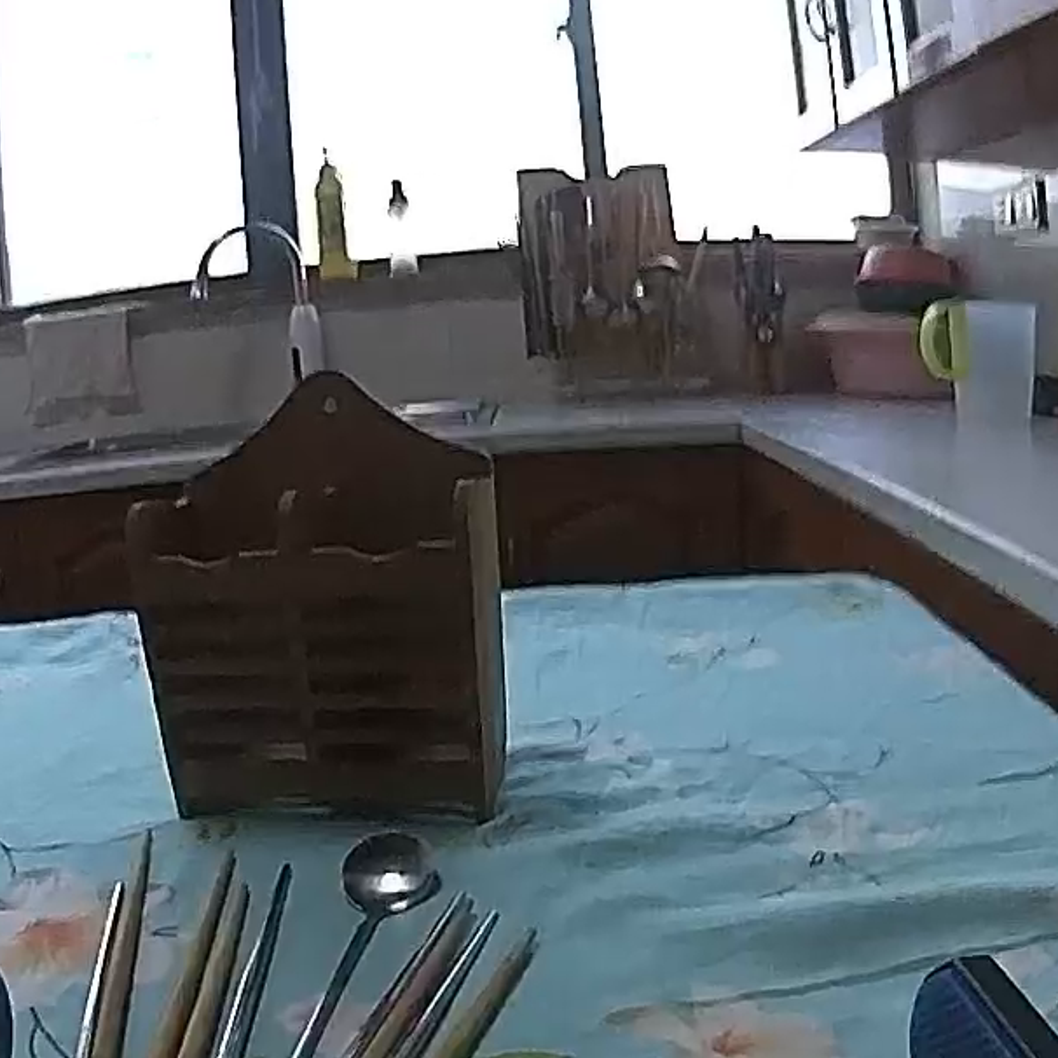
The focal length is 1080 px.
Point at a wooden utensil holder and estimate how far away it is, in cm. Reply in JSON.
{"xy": [323, 638], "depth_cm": 43.3}
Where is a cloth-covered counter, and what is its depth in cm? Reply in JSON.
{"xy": [1048, 777], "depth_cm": 41.8}
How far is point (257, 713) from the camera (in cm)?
44.9
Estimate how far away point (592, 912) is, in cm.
36.5
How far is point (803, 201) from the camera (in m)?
1.987
